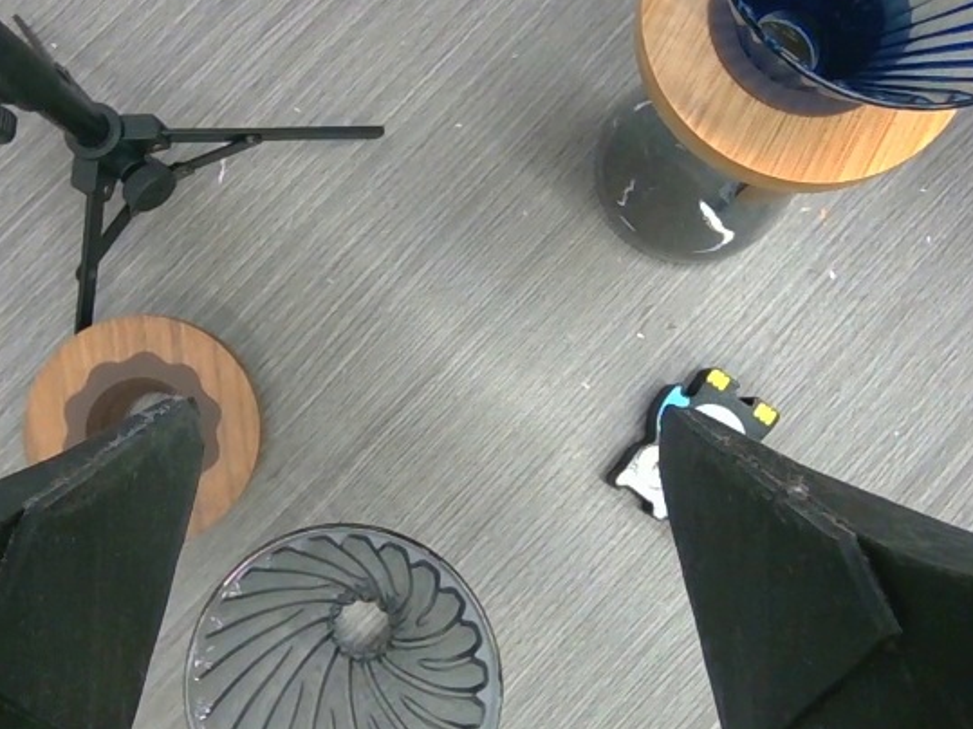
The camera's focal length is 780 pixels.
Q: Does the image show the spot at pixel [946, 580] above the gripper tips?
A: No
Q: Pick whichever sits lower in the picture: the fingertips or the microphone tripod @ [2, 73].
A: The fingertips
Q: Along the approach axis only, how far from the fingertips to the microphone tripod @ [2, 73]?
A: 4.8 inches
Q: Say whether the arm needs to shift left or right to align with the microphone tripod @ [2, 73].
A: Left
